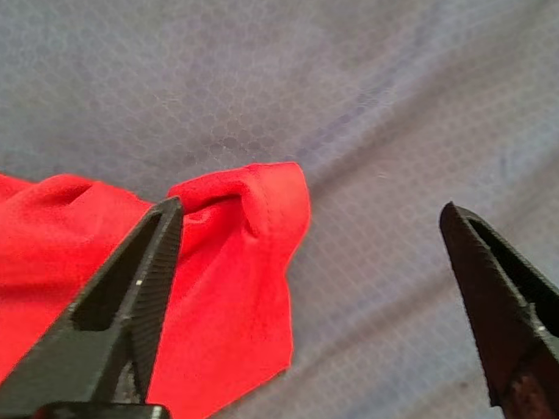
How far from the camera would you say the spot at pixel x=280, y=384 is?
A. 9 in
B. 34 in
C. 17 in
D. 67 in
A.
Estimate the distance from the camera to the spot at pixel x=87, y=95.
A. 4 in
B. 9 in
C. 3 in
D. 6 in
B.
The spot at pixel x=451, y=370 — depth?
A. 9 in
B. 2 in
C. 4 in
A.
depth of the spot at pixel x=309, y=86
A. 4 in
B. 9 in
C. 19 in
B.
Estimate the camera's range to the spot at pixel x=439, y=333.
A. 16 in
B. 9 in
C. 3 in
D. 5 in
B.
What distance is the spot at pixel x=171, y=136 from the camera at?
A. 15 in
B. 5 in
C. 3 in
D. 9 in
D.
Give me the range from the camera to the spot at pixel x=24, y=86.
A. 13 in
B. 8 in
B.
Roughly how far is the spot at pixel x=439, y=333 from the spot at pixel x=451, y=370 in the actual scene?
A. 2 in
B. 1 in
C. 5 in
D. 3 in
B.
